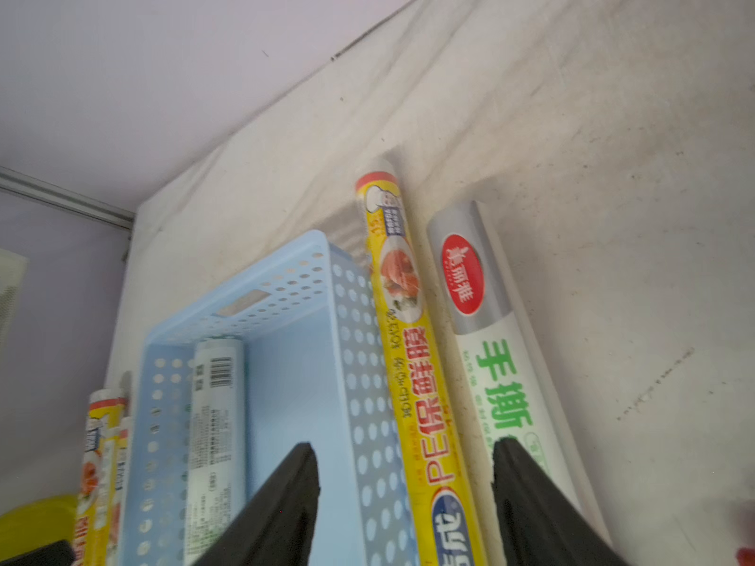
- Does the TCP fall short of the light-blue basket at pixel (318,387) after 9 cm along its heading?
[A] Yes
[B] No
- A
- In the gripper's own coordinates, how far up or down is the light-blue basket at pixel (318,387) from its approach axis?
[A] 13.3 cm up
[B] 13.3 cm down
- B
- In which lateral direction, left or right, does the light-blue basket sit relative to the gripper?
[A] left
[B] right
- A
